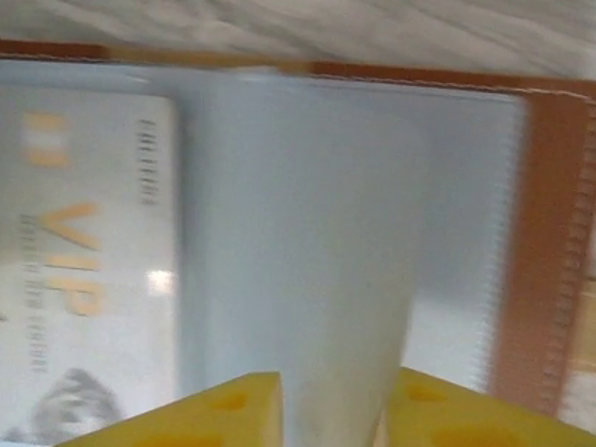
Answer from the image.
distance from camera to the spot at (474, 395) in inches?
3.1 in
Who's closer to the camera, the spot at (98, 443) or the spot at (178, 232)?
The spot at (98, 443)
Find the depth of the spot at (66, 262). Measure in inches.
5.1 in
From this vantage point, how far off is the spot at (149, 267) in inches?
4.9 in
distance from camera to the spot at (321, 427) in inches?
4.0 in
